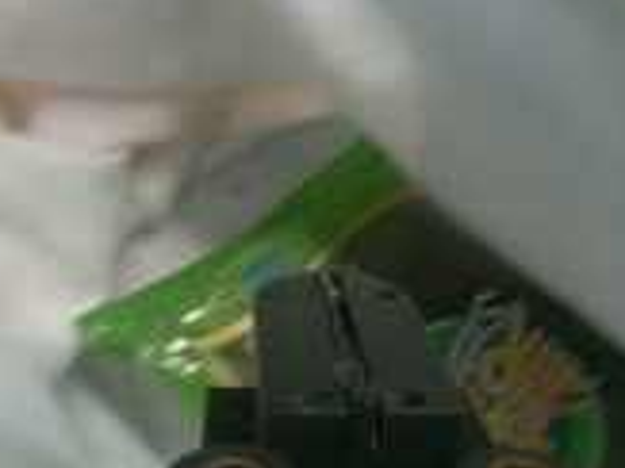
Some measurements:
Find out if the spot at pixel (446,74) is farther than 10cm from the camera
=> yes
Estimate the camera's range to the spot at pixel (32,28). (Unit: cm)
=> 19.6cm
Please report the distance between the lens and the spot at pixel (1,431). (Unit: cm)
=> 16.9cm
Which sits further from the lens, the spot at pixel (231,439) or the spot at pixel (93,21)?
=> the spot at pixel (93,21)
Distance of the spot at pixel (13,232) from the lens? (Unit: cm)
=> 19.7cm
What is the distance between the camera and the spot at pixel (308,262)? (Unit: cm)
=> 20.4cm
